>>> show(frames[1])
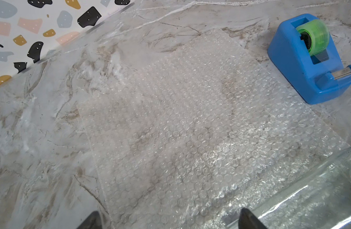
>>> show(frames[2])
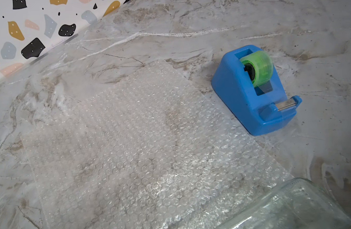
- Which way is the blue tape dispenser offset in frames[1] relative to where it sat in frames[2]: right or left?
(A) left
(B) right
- (B) right
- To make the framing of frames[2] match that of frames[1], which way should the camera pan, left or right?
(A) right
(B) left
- (B) left
